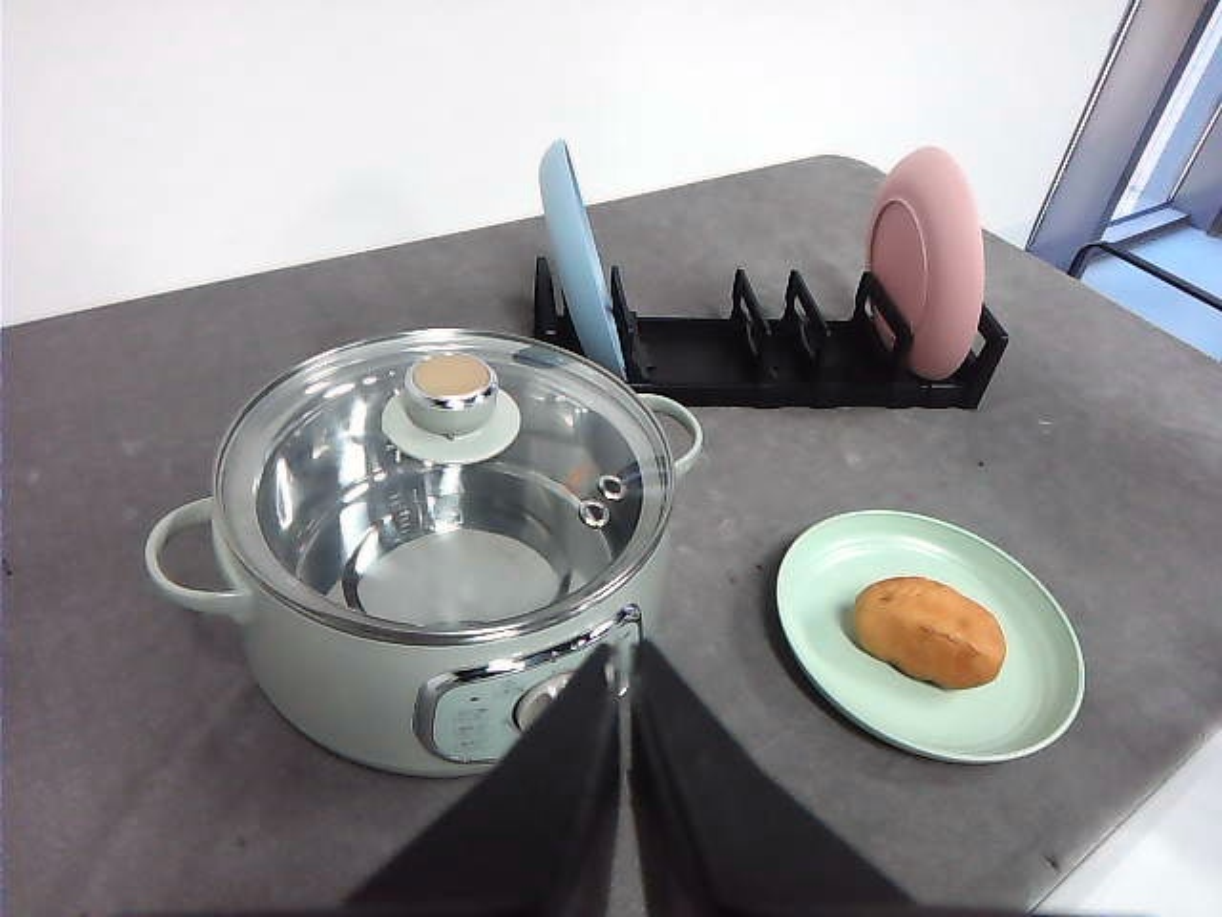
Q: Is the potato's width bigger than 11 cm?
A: Nope.
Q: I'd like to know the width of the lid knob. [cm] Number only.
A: 4.7
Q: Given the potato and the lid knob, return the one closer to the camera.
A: lid knob
